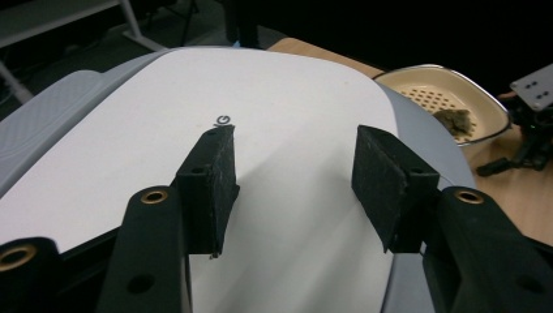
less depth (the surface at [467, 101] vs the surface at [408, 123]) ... the surface at [408, 123]
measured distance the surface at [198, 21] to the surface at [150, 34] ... 14.1 in
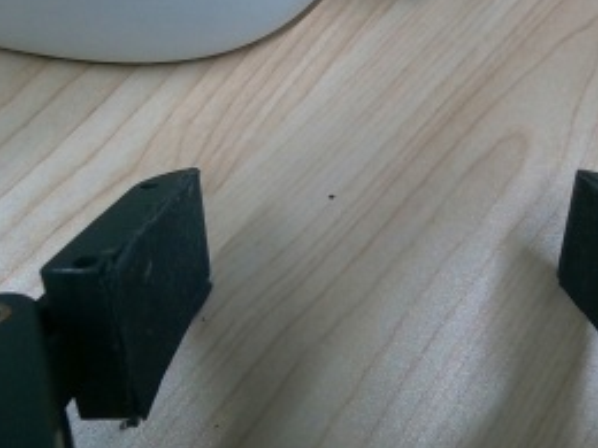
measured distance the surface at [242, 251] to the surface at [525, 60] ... 3.4 in
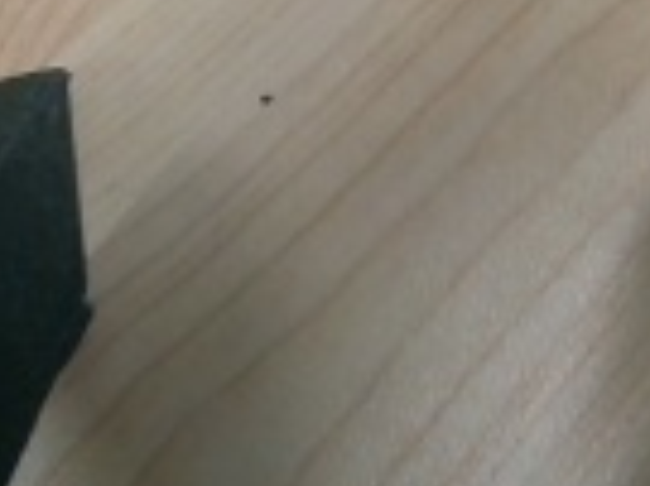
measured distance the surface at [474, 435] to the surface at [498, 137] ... 1.2 in
